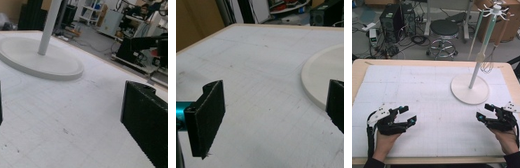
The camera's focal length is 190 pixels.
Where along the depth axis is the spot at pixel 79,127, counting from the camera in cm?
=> 26.9 centimeters
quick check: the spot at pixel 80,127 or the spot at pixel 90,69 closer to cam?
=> the spot at pixel 80,127
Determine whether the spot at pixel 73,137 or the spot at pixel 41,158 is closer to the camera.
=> the spot at pixel 41,158
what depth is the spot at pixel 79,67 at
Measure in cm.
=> 45.1 centimeters
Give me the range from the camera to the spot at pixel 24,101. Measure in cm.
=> 27.0 centimeters
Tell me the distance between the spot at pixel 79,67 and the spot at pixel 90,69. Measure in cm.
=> 6.2 centimeters
